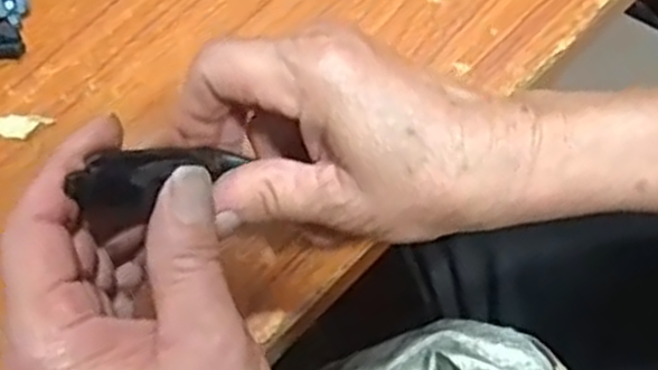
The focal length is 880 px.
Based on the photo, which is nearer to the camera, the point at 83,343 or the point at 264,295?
the point at 83,343

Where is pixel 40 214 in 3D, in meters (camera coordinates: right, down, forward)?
(-0.088, 0.009, 0.274)

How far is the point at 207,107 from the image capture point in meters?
0.31

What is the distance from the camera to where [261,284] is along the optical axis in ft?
1.26

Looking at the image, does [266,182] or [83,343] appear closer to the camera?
[83,343]

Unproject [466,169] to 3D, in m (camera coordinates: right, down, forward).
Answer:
(0.046, -0.005, 0.291)

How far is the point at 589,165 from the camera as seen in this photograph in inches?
11.70

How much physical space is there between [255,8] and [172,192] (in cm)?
17.3

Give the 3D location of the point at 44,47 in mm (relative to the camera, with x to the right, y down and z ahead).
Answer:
(-142, -69, 438)

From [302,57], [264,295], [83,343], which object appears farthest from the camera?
[264,295]

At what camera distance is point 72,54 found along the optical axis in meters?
0.43

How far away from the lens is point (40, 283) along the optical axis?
0.863 feet

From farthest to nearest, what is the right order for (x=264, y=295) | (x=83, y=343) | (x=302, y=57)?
(x=264, y=295), (x=302, y=57), (x=83, y=343)

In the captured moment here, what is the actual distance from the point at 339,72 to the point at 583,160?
0.09m

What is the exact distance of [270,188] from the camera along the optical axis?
305mm

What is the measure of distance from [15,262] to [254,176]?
83 mm

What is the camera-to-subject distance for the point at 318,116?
0.943ft

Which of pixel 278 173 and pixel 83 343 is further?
pixel 278 173

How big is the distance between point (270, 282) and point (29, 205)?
0.13 metres

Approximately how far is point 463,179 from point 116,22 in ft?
0.74

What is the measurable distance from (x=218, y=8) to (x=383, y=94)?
17.4 cm

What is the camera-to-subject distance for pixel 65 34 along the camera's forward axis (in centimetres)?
43.9

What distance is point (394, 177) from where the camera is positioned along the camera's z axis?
11.37 inches
